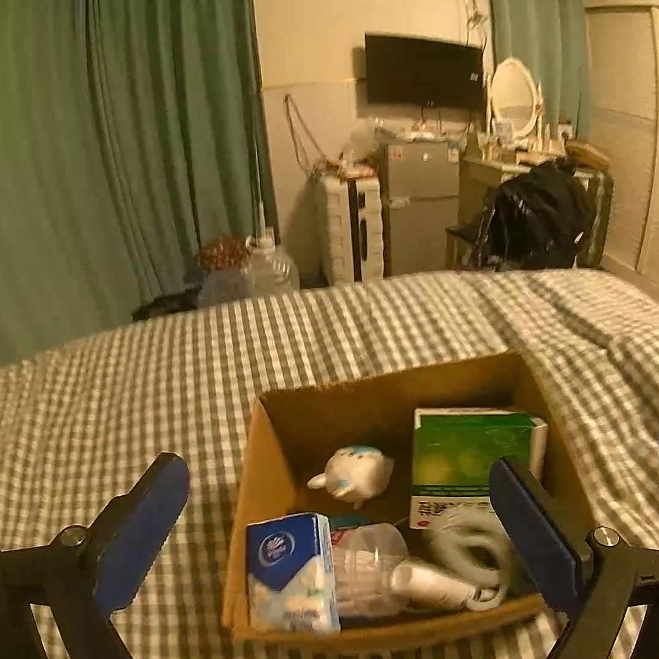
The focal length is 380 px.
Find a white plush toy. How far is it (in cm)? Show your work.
Location: (356, 474)
Edge pixels: (340, 501), (364, 445)
Span in pixels = sqrt((364 - 340)^2 + (501 - 445)^2) = 61 px
Real span ≈ 4.9 cm
Distance = focal length * real span / span in pixels = 380 * 4.9 / 61 = 30.5 cm
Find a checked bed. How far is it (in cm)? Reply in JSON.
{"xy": [79, 422], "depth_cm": 39.4}
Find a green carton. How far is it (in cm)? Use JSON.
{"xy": [469, 453], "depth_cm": 22.1}
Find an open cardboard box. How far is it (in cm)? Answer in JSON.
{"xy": [256, 483], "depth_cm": 24.1}
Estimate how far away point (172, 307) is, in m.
1.999
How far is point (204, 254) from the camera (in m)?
2.026
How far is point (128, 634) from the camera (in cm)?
21.4
